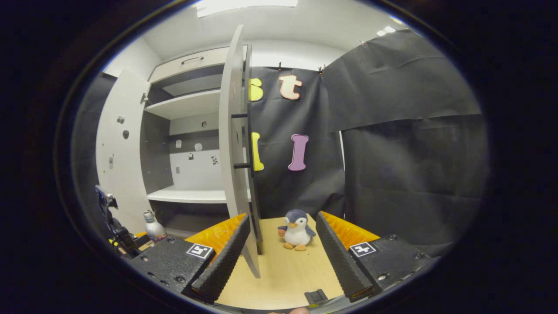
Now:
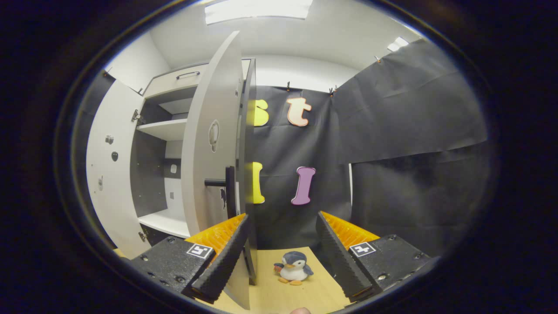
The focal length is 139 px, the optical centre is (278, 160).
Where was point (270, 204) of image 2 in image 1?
[269, 170]
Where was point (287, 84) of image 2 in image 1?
[279, 64]
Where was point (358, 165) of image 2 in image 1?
[347, 132]
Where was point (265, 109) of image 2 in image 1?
[259, 86]
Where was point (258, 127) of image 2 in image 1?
[254, 102]
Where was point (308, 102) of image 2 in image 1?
[299, 79]
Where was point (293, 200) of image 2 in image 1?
[289, 166]
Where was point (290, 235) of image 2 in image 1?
[290, 202]
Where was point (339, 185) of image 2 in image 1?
[331, 152]
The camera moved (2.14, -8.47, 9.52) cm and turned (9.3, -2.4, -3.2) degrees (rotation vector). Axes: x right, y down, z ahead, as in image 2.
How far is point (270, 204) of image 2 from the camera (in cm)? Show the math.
In image 1: (269, 170)
Lens distortion: too large to triangulate
Depth by eye ≈ 92.1 cm
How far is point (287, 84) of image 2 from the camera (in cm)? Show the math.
In image 1: (279, 64)
Lens distortion: too large to triangulate
Depth by eye ≈ 111.8 cm
